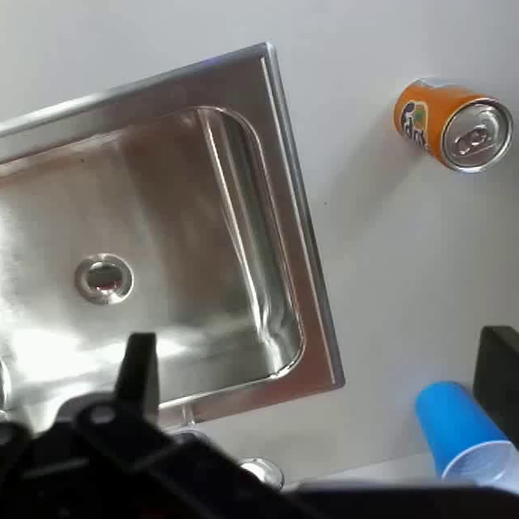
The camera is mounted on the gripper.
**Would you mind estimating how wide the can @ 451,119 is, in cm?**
Maybe 5.7 cm.

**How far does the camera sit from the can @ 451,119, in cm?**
The camera is 42.9 cm from the can @ 451,119.

